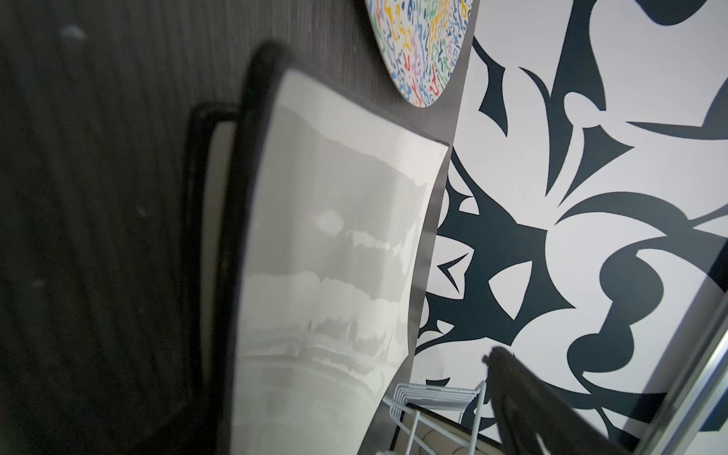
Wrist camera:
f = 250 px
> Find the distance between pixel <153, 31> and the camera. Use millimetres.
Approximately 61 millimetres.
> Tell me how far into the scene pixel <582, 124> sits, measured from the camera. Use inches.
Its depth is about 14.6 inches.
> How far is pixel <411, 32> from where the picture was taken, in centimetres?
17.3 centimetres or so.
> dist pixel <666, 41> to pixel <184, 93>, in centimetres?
51.2 centimetres
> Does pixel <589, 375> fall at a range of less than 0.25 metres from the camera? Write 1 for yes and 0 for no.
0
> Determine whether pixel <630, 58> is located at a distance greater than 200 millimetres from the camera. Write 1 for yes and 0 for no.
1
